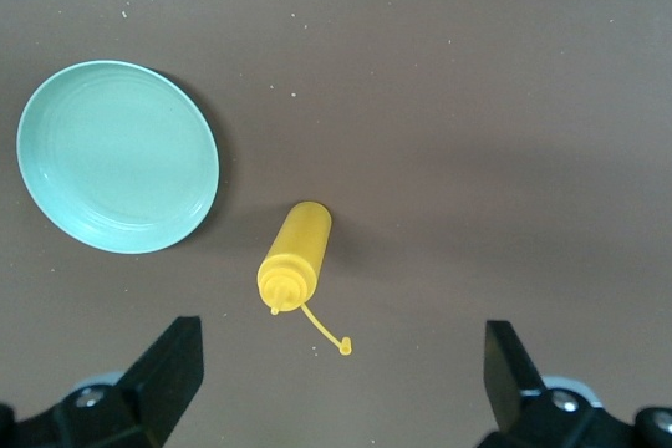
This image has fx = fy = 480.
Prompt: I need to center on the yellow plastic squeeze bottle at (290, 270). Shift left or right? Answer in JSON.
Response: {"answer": "left"}

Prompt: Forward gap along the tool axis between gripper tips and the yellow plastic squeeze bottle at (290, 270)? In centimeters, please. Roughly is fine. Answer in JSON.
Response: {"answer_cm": 20}

